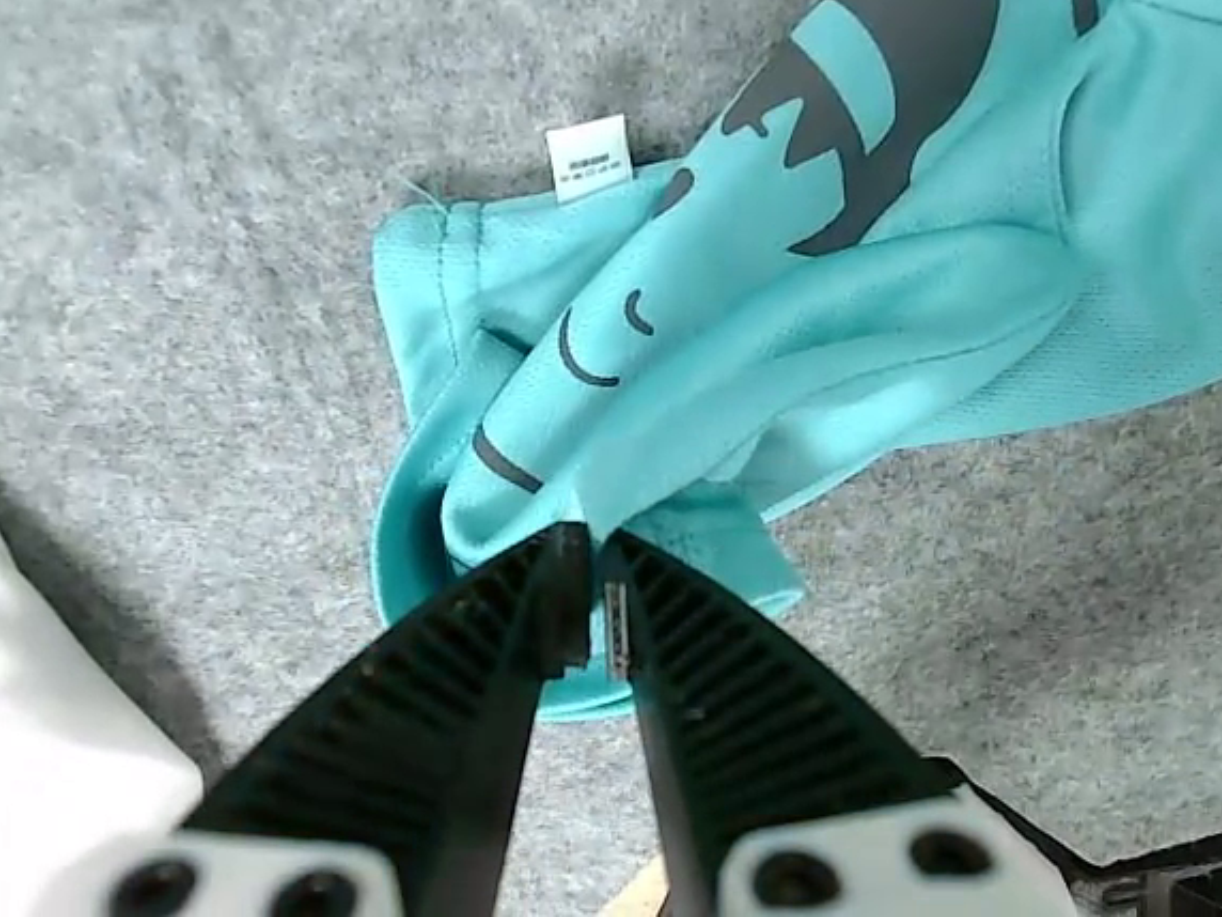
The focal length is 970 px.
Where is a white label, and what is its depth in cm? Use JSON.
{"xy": [588, 157], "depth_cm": 18.1}
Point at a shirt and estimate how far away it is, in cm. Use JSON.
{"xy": [936, 276], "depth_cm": 16.8}
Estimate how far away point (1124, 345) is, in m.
0.18
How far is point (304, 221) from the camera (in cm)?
18.7
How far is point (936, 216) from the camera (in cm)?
17.0
